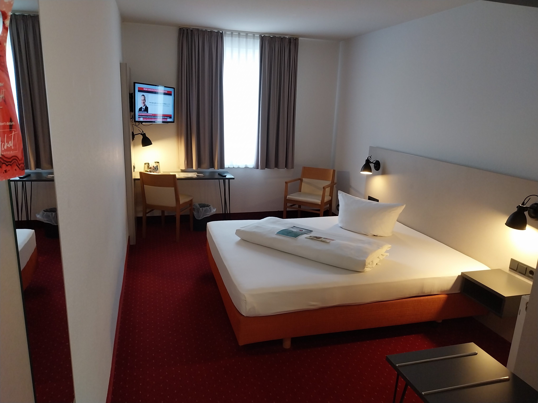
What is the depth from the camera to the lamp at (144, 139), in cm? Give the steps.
Opposite edges: (132, 132), (151, 144)
True size across the view ≈ 27.2 cm
Size in the image = √((151 - 132)² + (144 - 132)²) = 22 px
Focal length ≈ 400 px
Depth = focal length × true size / size in the image = 400 × 27.2 / 22 = 494.5 cm
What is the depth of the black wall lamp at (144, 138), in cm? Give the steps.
Opposite edges: (132, 132), (151, 144)
True size across the view ≈ 27.1 cm
Size in the image = √((151 - 132)² + (144 - 132)²) = 22 px
Depth = focal length × true size / size in the image = 400 × 27.1 / 22 = 492.7 cm
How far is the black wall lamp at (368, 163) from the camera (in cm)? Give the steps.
Opposite edges: (371, 156), (361, 173)
True size across the view ≈ 22.8 cm
Size in the image = √((371 - 361)² + (173 - 156)²) = 20 px
Depth = focal length × true size / size in the image = 400 × 22.8 / 20 = 456.0 cm
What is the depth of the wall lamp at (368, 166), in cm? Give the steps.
Opposite edges: (361, 167), (380, 167)
True size across the view ≈ 21.8 cm
Size in the image = 380 - 361 = 19 px
Depth = focal length × true size / size in the image = 400 × 21.8 / 19 = 458.9 cm
